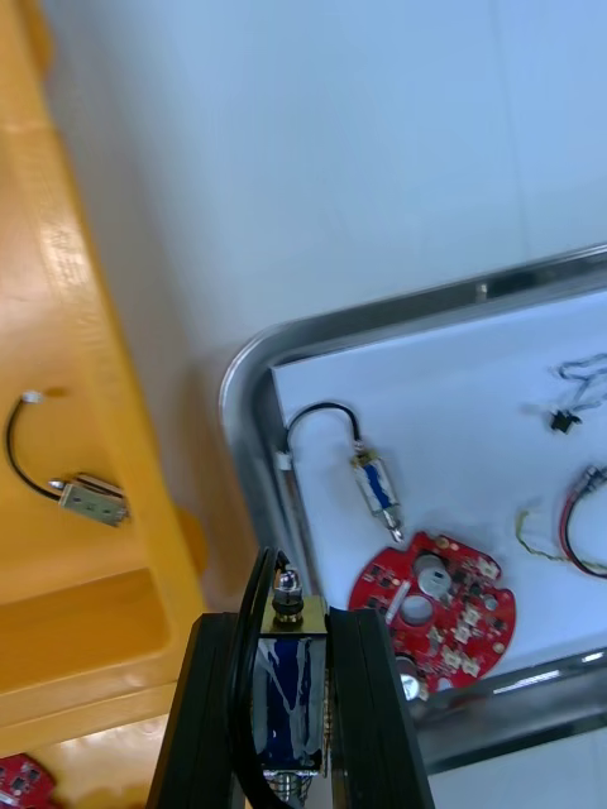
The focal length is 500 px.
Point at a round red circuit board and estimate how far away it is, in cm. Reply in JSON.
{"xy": [462, 622], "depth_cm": 26.9}
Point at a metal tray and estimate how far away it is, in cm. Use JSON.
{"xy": [249, 411], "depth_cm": 23.2}
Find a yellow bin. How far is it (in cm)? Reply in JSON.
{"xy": [81, 625], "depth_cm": 23.2}
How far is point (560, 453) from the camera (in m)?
0.269
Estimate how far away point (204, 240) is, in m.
0.237
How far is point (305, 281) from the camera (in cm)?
24.4
